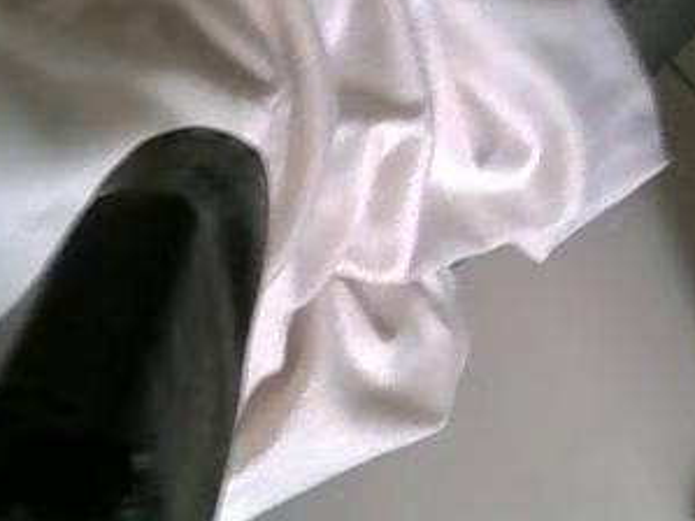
Prompt: Need the closer of pixel (124, 250) and pixel (661, 266) to the camera.
Response: pixel (124, 250)

Prompt: Need the closer of pixel (649, 447) and pixel (112, 80) to the camera.
Response: pixel (112, 80)

Prompt: How far from the camera would you say pixel (117, 357) is? Measure in mm. Leave out the unit.
Response: 64

Prompt: What distance is pixel (233, 359) from the camera at? Measure in mm. Leave out the unit.
Response: 83

Prompt: Estimate the distance between the camera and pixel (215, 489). Measure in mm. Leave out the unit.
Response: 82

